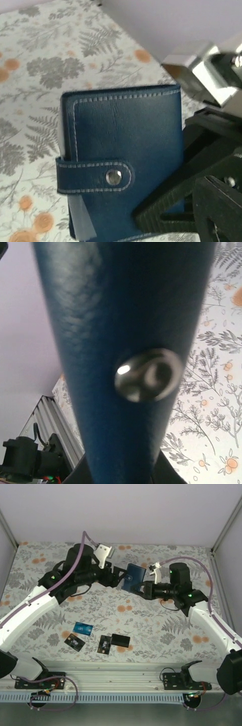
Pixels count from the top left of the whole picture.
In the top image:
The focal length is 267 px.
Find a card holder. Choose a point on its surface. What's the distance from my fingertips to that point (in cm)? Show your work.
Where the fingertips would meet: pixel (93, 190), depth ~ 9.5 cm
Card holder: pixel (126, 144), depth ~ 16.7 cm
Ahead = object depth - fingertip depth = 16.7 - 9.5 = 7.2 cm
Right of the fingertips ~ 2.2 cm
Down from the fingertips ~ -0.3 cm
Straight-line distance = sqrt(ahead**2 + right**2 + down**2) = sqrt(7.2**2 + 2.2**2 + (-0.3)**2) = 7.5 cm
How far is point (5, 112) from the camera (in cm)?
48.2
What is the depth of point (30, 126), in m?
0.48
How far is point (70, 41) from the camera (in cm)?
64.6
